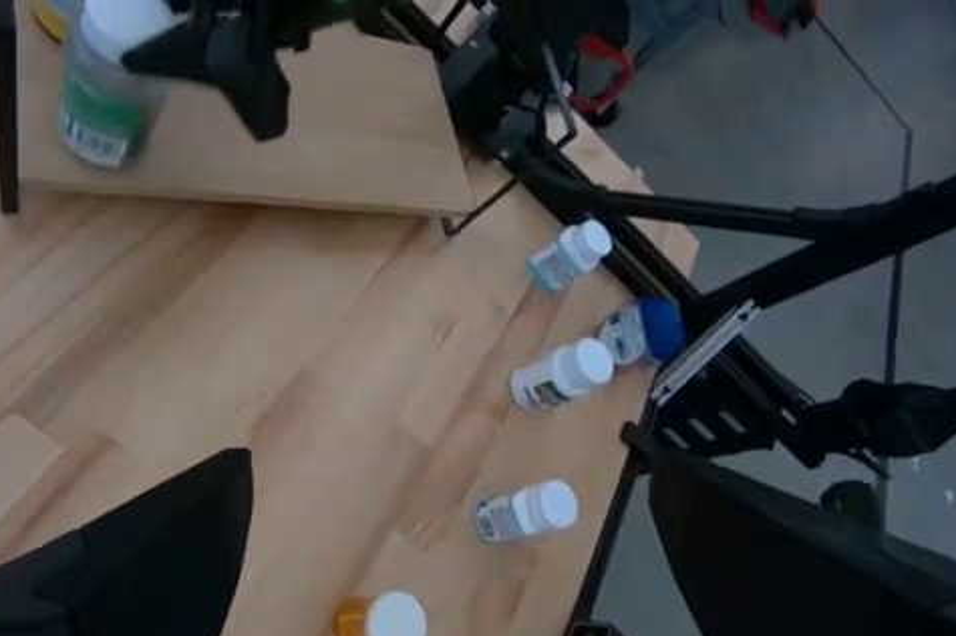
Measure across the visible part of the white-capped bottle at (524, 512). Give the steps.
Physical span: about 9.4 cm
Endpoints: (475, 525), (577, 499)
Apparent span = sqrt((577 - 475)^2 + (525 - 499)^2) = 105 px
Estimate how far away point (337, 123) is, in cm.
59.0
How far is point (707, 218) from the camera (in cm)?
69.3
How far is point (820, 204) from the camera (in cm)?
321.9
